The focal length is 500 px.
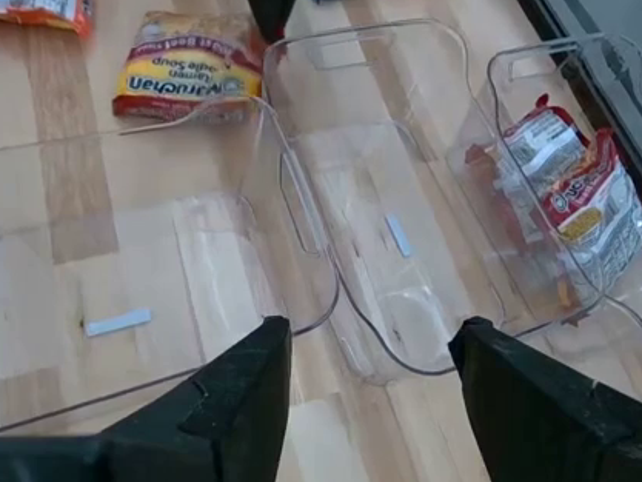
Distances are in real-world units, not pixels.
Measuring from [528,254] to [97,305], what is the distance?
0.344 meters

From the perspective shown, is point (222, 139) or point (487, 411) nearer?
point (487, 411)

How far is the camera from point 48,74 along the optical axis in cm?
43.4

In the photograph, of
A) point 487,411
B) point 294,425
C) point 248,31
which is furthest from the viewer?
point 248,31

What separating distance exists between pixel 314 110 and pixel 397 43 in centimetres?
13.5

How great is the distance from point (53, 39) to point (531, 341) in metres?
0.494

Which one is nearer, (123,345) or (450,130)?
(123,345)

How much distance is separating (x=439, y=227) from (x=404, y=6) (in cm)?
27.3

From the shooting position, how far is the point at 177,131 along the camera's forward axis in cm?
43.4

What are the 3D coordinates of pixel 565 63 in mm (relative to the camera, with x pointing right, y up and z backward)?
(273, 197, -548)

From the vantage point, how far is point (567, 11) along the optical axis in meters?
0.580

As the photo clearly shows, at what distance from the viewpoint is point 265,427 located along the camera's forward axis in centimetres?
8.0

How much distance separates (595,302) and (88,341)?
39.3 centimetres

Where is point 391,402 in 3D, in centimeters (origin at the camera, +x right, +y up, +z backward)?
(5.3, -12.0, -36.1)

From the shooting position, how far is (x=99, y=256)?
1.234 feet

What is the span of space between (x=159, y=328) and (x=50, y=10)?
0.291 m

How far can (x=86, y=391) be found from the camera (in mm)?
332

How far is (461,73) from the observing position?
0.525 m

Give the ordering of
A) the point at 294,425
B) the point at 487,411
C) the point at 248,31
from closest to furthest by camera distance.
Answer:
the point at 487,411 < the point at 294,425 < the point at 248,31

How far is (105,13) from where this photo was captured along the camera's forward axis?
1.549 ft

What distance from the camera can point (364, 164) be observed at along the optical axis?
45.3 cm

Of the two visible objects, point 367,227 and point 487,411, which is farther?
point 367,227

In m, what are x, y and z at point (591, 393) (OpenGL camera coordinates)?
(0.038, -0.021, -0.067)
